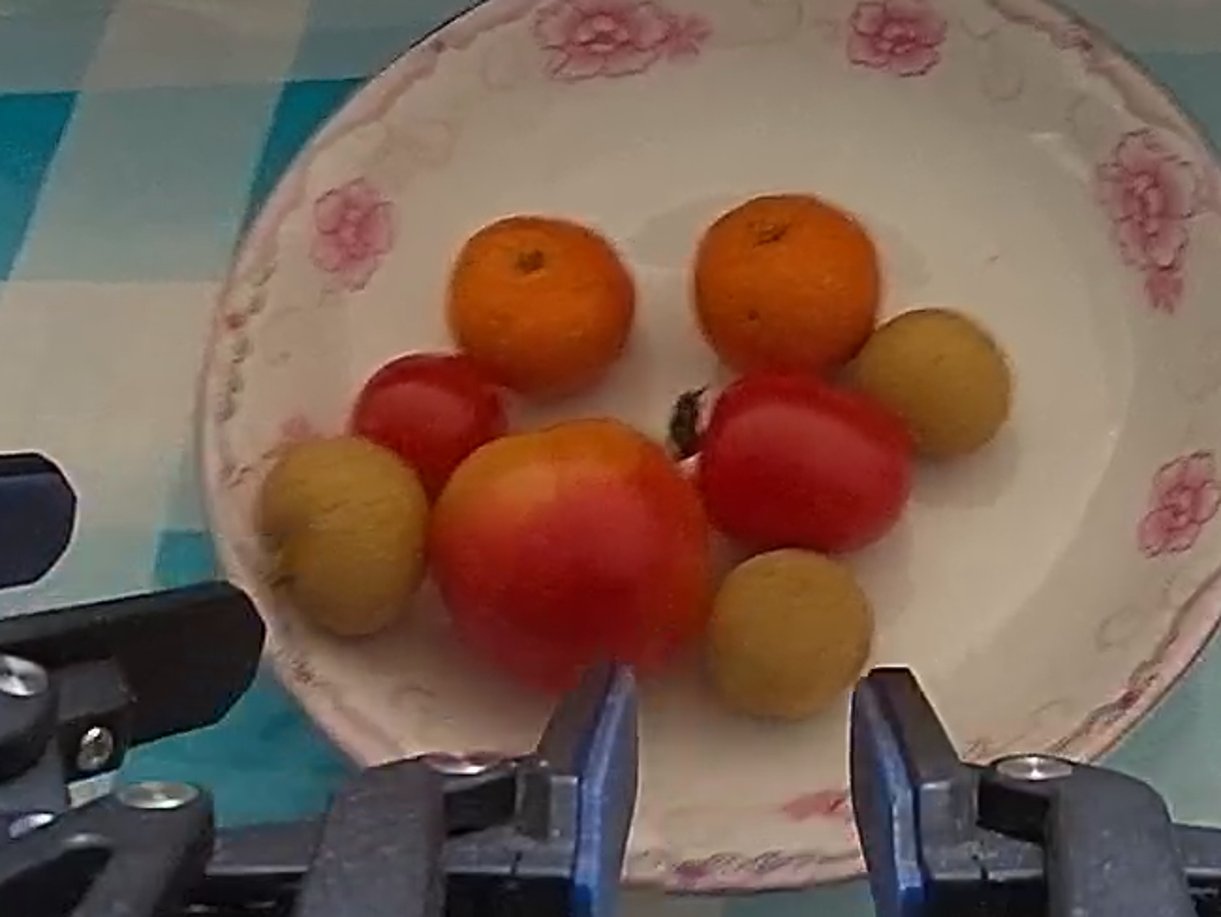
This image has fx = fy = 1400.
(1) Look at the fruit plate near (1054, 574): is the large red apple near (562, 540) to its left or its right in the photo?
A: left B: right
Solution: A
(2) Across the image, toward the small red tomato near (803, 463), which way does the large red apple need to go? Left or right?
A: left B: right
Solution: B
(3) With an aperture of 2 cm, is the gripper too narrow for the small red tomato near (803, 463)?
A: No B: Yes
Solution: B
